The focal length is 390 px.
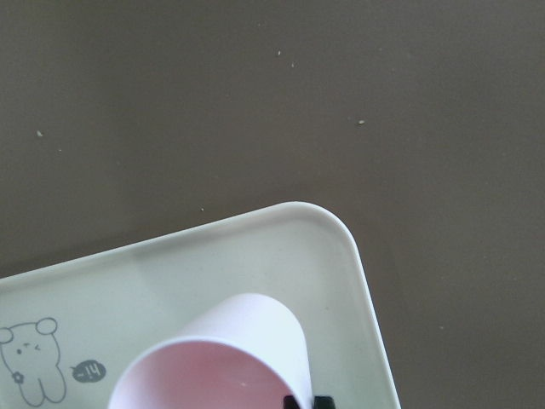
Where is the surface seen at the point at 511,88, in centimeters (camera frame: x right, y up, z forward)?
(12.0, 5.8, 19.9)

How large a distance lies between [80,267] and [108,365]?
0.233 feet

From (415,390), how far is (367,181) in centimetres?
12.3

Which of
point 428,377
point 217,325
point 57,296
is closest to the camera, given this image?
point 217,325

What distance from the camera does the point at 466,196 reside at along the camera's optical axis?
0.209 metres

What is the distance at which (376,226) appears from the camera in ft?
0.725

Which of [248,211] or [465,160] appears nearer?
[465,160]

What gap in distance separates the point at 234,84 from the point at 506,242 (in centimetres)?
17.3

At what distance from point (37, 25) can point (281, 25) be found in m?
0.165

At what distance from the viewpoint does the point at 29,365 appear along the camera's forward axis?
287 millimetres

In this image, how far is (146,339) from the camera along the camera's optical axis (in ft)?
0.859

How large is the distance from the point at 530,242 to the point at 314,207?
0.371ft

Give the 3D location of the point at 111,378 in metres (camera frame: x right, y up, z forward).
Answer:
(-0.112, -0.121, 0.272)

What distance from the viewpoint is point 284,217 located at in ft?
0.754

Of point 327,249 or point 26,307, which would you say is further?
point 26,307

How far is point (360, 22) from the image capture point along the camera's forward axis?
21.2cm

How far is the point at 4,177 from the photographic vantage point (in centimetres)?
27.7

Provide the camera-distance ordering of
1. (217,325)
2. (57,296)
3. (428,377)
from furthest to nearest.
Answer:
(57,296) > (428,377) > (217,325)

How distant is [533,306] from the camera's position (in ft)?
0.677

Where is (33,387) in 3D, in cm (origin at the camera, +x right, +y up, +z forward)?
(-17.7, -13.6, 28.8)

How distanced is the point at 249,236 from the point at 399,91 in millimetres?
118

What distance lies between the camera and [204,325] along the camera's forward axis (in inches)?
8.28

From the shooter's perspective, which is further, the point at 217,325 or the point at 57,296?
the point at 57,296
